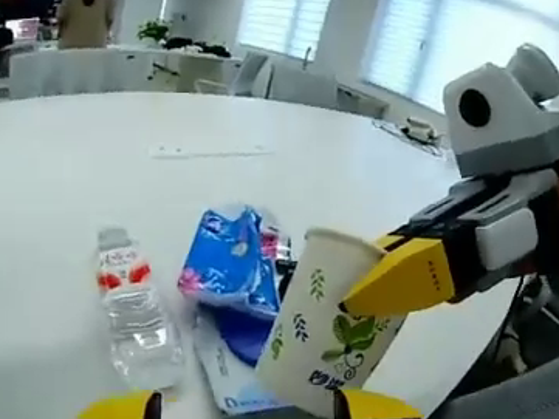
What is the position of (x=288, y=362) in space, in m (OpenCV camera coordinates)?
(0.005, 0.069, 0.136)

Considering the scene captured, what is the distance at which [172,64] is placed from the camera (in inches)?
144.91

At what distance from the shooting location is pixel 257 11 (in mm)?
3858

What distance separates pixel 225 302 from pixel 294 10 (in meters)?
4.00

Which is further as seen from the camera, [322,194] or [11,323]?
[322,194]

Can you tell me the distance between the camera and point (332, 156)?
33.36 inches

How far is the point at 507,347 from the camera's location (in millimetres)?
1082

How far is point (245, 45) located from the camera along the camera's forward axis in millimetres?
4134

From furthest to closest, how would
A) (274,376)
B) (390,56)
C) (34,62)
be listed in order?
(390,56)
(34,62)
(274,376)

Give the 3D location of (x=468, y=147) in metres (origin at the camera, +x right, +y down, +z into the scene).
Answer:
(0.118, -0.042, 0.178)

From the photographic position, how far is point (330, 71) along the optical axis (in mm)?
3154

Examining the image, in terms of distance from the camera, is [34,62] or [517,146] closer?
[517,146]

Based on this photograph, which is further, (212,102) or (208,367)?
(212,102)

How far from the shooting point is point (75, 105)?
76.4 cm

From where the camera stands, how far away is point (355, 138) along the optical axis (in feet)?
3.76

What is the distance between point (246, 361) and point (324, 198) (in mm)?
388

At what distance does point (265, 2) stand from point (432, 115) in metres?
2.74

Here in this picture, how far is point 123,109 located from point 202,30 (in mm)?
4872

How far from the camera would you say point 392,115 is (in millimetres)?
2716

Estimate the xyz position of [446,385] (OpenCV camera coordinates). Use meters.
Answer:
(0.185, 0.179, 0.279)

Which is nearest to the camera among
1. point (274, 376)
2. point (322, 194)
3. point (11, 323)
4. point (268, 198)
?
point (274, 376)

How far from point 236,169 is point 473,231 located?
0.51 m

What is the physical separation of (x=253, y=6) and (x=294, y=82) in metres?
2.96
